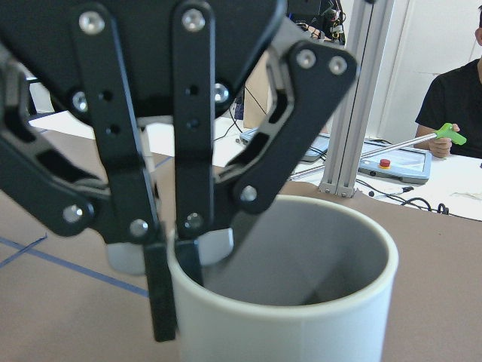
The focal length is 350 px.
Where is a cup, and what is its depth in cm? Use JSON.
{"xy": [300, 293], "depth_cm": 17.0}
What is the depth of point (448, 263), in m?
0.53
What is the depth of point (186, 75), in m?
0.10
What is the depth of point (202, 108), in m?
0.10
